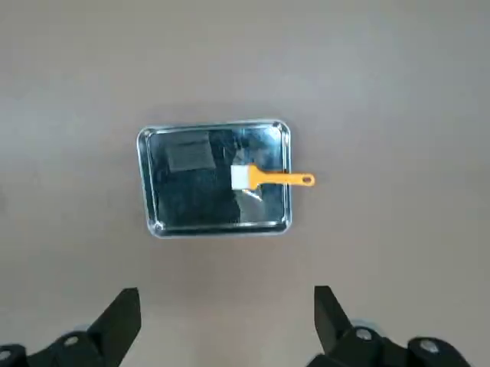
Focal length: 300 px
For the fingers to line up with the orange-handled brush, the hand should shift 5 centimeters to the right.
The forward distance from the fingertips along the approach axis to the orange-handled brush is 37 centimeters.
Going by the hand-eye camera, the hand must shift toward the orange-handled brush up.
